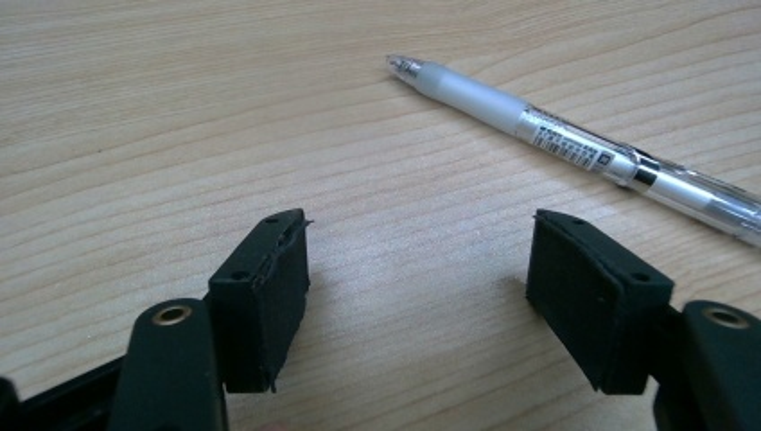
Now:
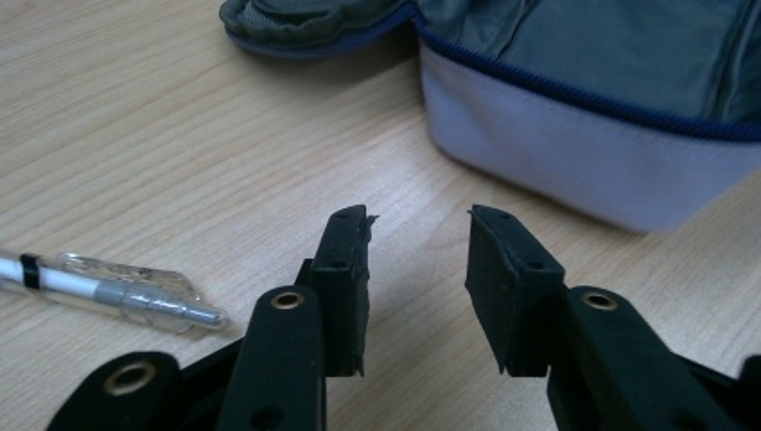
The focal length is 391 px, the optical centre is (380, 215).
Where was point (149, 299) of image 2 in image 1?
out of view
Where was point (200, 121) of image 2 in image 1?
[710, 66]
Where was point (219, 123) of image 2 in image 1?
[733, 73]
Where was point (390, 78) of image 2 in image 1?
out of view
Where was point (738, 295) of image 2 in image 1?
out of view
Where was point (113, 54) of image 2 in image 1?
out of view
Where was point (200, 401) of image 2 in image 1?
on the gripper
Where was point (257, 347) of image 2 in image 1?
on the gripper
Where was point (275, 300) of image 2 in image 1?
on the gripper
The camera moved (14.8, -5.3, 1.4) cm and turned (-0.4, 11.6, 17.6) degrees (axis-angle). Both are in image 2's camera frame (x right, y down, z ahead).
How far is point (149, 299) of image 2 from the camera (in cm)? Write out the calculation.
Same point in image 1: out of view, so can't triangulate
Depth ~ 11.4 cm
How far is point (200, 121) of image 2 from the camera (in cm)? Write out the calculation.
Same point in image 1: (710, 66)
Lens distortion: small
Without the rotation = (710, 66) rotated by (0.4, -11.6, -17.6) degrees = (544, 10)
Parallax in x = 544 - 200 = 344 px
Pixels from centre = 544 - 380 = 164 px
Depth = (focal length * move right - pixels from centre * move ahead) / parallax = (391 * 14.8 - 164 * 1.4) / 344 = (5786.8 - 229.6) / 344 = 5557.2 / 344 = 16.2 cm
